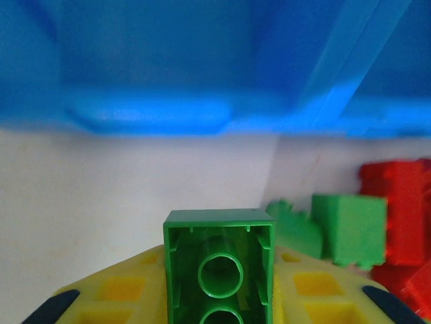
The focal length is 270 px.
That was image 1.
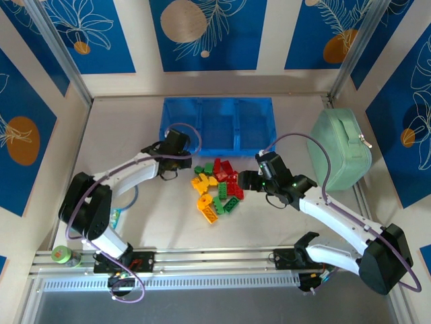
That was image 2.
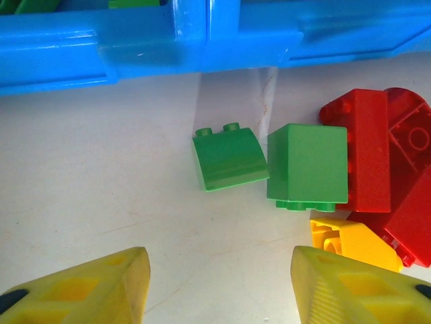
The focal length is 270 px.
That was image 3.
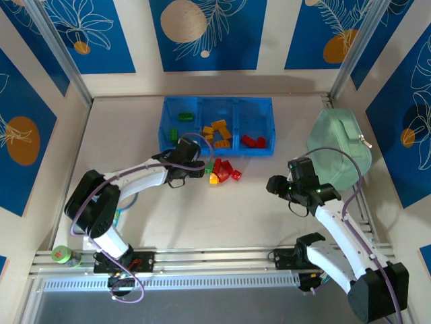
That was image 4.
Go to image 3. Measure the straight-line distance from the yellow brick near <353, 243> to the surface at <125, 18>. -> 5.6 inches.
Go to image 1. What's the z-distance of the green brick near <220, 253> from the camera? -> 2.8 inches.
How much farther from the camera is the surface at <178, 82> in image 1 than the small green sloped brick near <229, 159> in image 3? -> 1.7 inches.
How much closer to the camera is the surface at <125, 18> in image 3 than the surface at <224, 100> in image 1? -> 1.0 inches.
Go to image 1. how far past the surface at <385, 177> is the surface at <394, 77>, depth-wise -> 1.3 inches.
